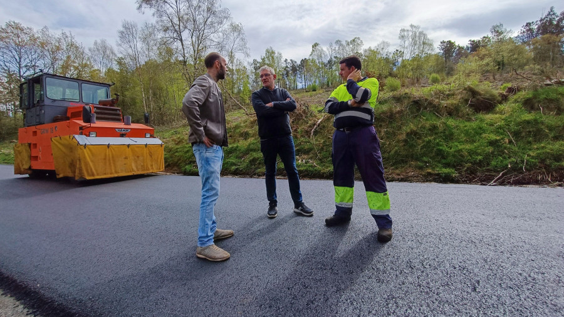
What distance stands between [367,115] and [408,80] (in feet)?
63.3

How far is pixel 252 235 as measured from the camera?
278 cm

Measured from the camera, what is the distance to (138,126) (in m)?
7.77

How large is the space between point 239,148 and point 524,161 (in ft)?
25.4

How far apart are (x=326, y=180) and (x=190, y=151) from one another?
5924 mm

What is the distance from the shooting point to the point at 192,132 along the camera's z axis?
95.1 inches

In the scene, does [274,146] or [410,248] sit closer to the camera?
[410,248]

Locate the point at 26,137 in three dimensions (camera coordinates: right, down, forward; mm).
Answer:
(-8036, -659, 7891)

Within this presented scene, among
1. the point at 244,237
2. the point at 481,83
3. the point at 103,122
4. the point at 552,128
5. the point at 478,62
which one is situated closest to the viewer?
the point at 244,237

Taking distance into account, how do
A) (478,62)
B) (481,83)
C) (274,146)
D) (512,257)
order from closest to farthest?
(512,257), (274,146), (481,83), (478,62)

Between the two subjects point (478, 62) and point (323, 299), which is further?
point (478, 62)

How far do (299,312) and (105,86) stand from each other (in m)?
9.73

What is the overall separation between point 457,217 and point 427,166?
3367 millimetres

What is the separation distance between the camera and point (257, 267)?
209cm

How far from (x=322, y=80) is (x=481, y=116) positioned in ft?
117

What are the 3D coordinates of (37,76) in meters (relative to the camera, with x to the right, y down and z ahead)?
(-6.83, -2.31, 7.04)

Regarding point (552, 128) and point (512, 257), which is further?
point (552, 128)

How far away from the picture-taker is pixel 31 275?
7.08 feet

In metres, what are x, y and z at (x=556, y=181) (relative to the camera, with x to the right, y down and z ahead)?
(5.05, 0.43, 4.62)

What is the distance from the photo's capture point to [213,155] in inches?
95.9

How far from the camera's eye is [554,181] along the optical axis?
15.3ft

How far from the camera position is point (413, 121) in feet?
25.1

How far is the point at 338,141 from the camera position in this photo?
2895 mm
